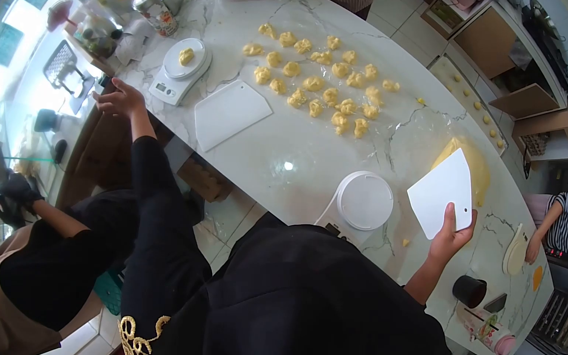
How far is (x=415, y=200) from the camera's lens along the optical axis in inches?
16.51

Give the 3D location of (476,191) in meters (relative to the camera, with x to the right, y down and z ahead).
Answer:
(0.519, 0.029, 0.453)

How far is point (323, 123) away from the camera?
524 millimetres

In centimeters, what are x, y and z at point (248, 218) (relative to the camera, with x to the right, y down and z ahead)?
(-21.8, 24.9, 136.6)

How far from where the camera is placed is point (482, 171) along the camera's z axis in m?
0.46

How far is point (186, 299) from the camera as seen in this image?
0.478 ft

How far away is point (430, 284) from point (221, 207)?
4.098 ft

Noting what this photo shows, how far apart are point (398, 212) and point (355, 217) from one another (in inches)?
5.09

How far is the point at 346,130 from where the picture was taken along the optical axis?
516 millimetres

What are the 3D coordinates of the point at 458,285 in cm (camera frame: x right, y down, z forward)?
(54.1, 32.7, 49.4)

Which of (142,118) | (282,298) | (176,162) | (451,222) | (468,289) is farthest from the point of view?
(176,162)

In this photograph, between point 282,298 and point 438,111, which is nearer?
point 282,298

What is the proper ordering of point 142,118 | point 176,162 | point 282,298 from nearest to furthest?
point 282,298, point 142,118, point 176,162

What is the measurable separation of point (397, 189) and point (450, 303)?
445 mm

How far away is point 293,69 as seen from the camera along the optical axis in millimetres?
511

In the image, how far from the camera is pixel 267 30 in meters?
0.53

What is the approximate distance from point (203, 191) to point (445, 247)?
3.572 feet

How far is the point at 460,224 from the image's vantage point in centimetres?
28.5

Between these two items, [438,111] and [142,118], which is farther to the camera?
[438,111]

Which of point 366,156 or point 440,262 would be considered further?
point 366,156

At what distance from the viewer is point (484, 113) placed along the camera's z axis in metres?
0.79

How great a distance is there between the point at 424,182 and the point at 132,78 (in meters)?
0.83

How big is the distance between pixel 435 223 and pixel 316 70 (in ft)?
1.43
